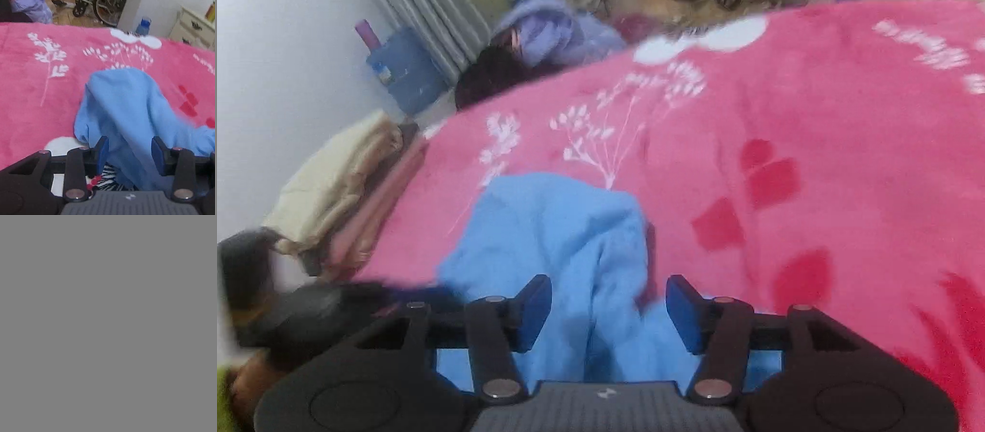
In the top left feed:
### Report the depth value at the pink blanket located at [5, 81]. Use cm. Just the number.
30

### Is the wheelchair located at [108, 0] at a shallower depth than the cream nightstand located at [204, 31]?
nope

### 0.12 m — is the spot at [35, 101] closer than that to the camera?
nope

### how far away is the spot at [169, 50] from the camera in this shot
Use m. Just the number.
0.58

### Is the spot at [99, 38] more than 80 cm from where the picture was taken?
nope

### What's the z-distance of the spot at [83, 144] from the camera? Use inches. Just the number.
11

